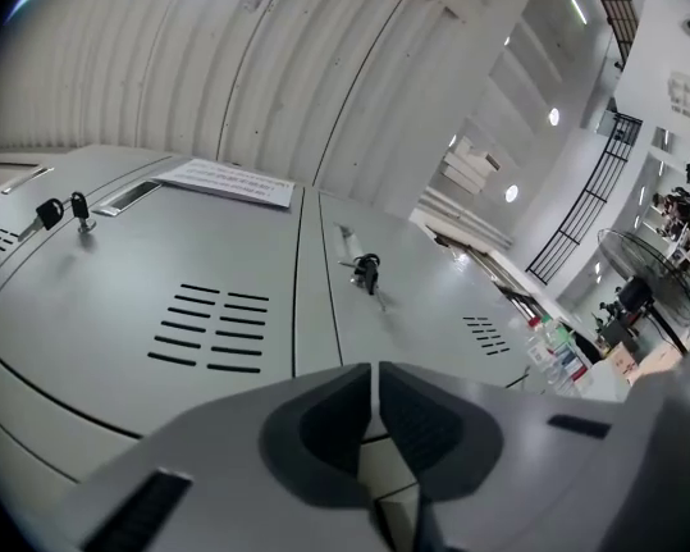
[INFO] 3D distance between point column 458, row 356 and point column 240, row 126 (mm): 1614
[INFO] point column 483, row 146 range from camera (mm): 3337
[INFO] viewer distance to point column 458, row 356 (mm): 165
[INFO] point column 362, row 124 depth (mm): 1150
[INFO] point column 387, row 91 or point column 529, row 199 in front: point column 387, row 91
[INFO] d(point column 529, row 199, point column 387, row 91) (mm): 6651
